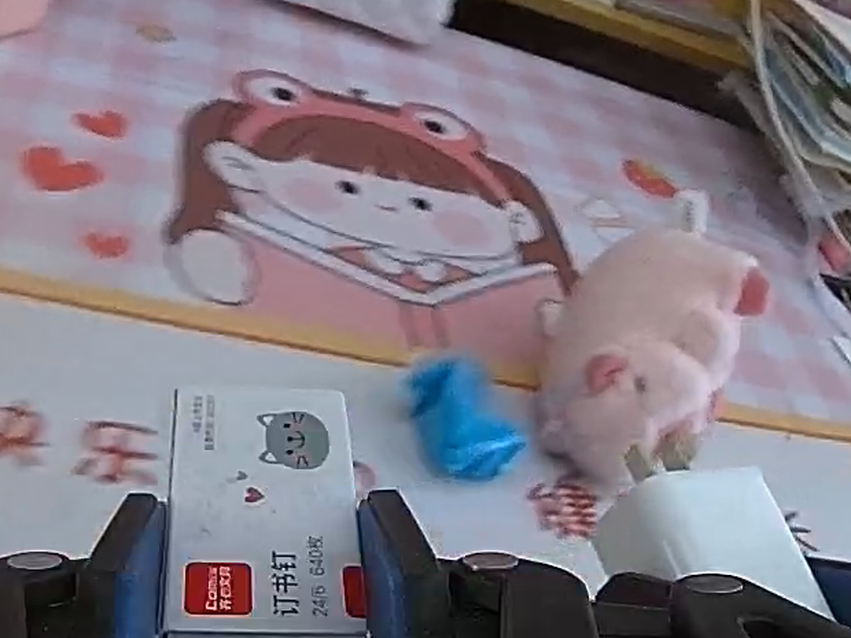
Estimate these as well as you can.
[request] To bring the pink plush pig to the middle of the view, should the viewport pan left or right?
[reply] right
[request] Suppose a toss meant for the blue wrapper hit the pink plush pig instead. Did it go wide to the right or left of the target, as seen by the camera?
[reply] right
